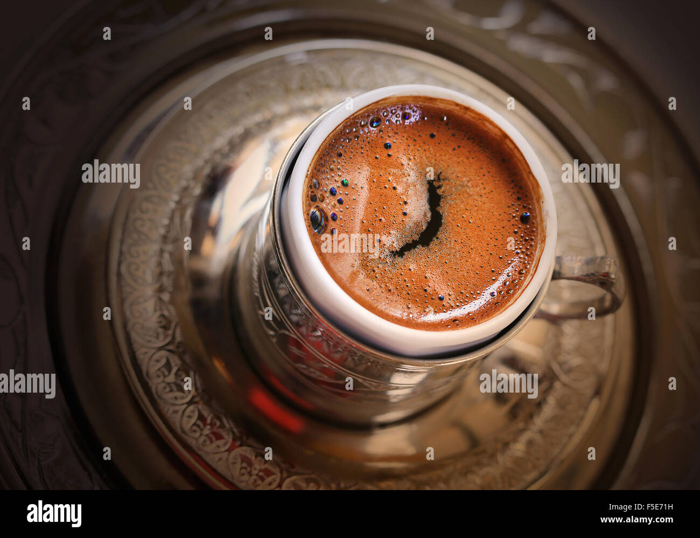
1. depth of the white ceramic cup at pixel column 362, row 315
16.7 centimetres
2. Tell which is farther away: point column 597, row 369 or the cup handle at pixel column 588, row 275.
point column 597, row 369
3. Q: distance between the white ceramic cup at pixel column 362, row 315 and the cup handle at pixel column 588, row 275?
6.3 centimetres
4. Estimate the distance from the camera to point column 552, row 49.
26.7 centimetres
5. Could you estimate how far point column 387, row 280 is from the camera?
18.3 centimetres
6. Compute the depth of point column 286, row 412 in camera coordinates.
21.5 centimetres
